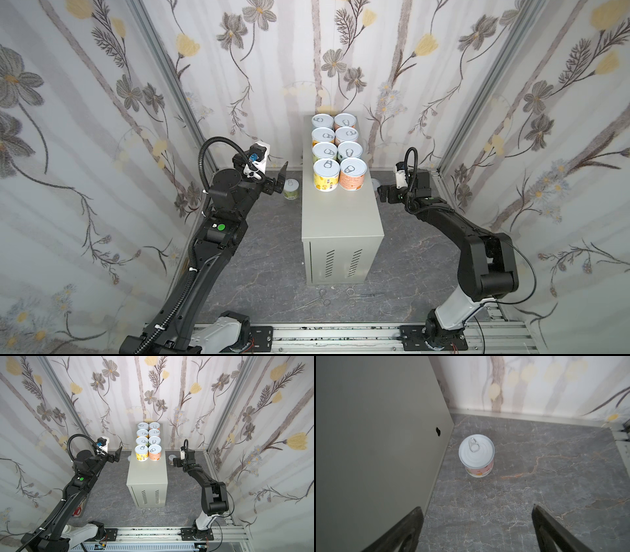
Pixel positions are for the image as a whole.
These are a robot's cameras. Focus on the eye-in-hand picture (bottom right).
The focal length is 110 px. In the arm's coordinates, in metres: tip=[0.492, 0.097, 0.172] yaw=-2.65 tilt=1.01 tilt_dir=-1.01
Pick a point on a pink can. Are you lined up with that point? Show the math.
Pink can: pixel (476, 454)
Going straight down, the gripper lands at: (484, 517)
Error right in the picture ~ -0.008 m
Error up in the picture ~ 0.105 m
Picture right, in the arm's axes = (cos(yaw), sin(yaw)) = (cos(-2.65), sin(-2.65)) = (-0.882, -0.472)
Picture up, in the arm's axes = (-sin(yaw), cos(yaw)) = (0.472, -0.882)
Move = error right * picture right + error up * picture up = -0.008 * (-0.882, -0.472) + 0.105 * (0.472, -0.882) = (0.057, -0.089) m
New position = tip + move = (0.492, 0.097) + (0.057, -0.089) = (0.549, 0.008) m
Distance to move = sqrt(0.057**2 + (-0.089)**2) = 0.106 m
Lined up (within 0.02 m)? 0.106 >= 0.02, so no
